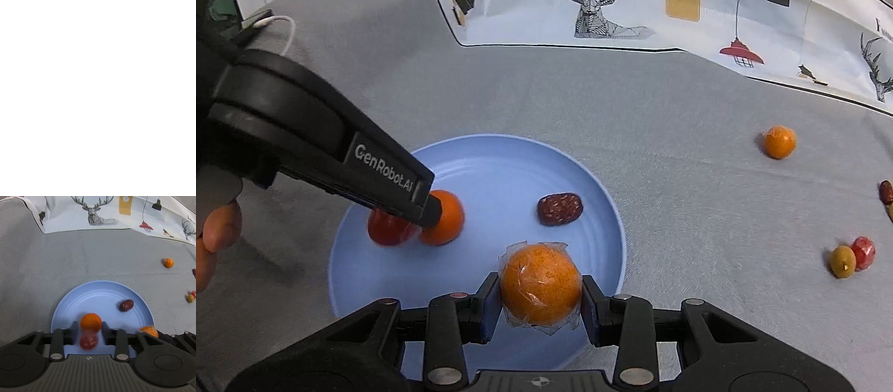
The distance of the small orange at x=90, y=322 from the blue plate at x=101, y=292 is about 75 mm.
The Euclidean distance from the spot at pixel x=2, y=332 to the spot at pixel x=112, y=269 measures 275 mm.
Between the spot at pixel x=9, y=283 and the spot at pixel x=170, y=298, the distance is 391 mm.
The blue plate at x=101, y=292 is at a depth of 234 mm.
The direct distance between the spot at pixel x=9, y=237 and the spot at pixel x=179, y=265 works out to 547 mm.
Relative to the camera, the small orange at x=90, y=322 sits at a depth of 181 mm.
The spot at pixel x=112, y=269 is at a depth of 285 mm.
